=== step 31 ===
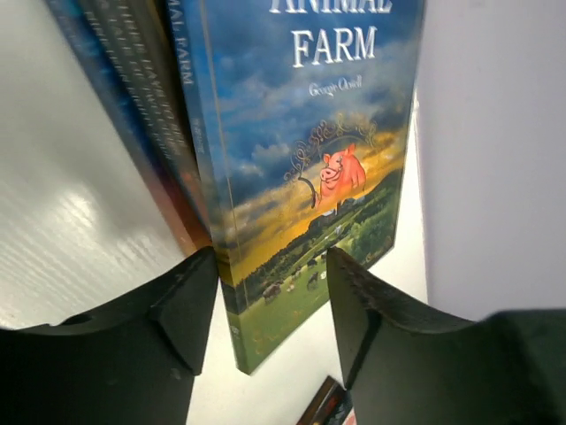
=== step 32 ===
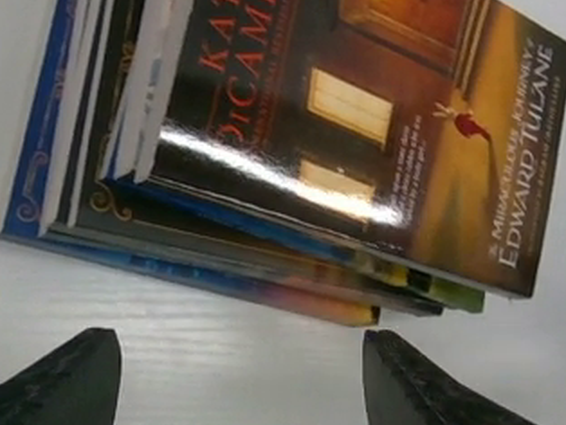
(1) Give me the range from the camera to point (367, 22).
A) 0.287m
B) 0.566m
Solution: A
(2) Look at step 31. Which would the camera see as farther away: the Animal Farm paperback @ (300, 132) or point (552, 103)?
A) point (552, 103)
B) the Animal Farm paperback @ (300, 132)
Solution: A
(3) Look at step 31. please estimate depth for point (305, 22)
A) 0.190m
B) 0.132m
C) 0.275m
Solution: B
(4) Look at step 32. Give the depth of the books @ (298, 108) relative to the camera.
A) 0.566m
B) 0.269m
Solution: B
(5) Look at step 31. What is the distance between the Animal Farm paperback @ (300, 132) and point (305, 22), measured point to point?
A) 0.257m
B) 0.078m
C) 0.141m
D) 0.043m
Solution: D
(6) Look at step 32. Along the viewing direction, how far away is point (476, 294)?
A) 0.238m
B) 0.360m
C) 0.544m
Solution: B
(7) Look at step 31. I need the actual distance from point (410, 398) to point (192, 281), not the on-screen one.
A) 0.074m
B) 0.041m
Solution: A
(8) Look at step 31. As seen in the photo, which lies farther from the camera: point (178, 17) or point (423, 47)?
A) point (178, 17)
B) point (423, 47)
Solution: B
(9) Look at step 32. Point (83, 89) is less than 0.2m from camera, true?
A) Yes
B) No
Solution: B
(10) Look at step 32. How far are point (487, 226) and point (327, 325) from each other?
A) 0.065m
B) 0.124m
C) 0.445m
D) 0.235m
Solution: B
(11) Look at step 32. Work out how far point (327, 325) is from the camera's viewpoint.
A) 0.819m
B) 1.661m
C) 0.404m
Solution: C
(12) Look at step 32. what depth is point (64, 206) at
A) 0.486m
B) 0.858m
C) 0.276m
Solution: C
